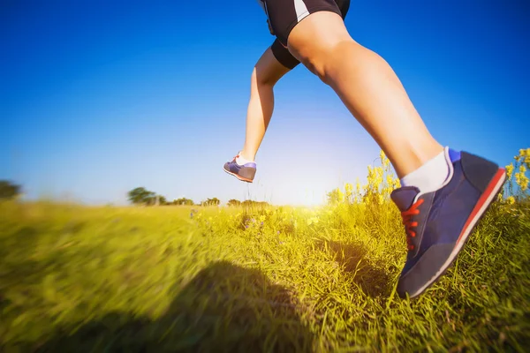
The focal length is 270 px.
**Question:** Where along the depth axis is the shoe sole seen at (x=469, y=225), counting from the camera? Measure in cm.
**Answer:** The depth is 43.1cm.

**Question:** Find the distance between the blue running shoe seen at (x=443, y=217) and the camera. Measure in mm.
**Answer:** The blue running shoe seen at (x=443, y=217) sits about 436mm away.

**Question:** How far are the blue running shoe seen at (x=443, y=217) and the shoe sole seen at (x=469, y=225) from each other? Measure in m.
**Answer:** My estimate is 0.039m.

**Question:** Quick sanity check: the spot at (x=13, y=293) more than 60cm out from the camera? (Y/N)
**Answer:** N

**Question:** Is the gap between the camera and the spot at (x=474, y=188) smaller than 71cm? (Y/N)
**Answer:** Y

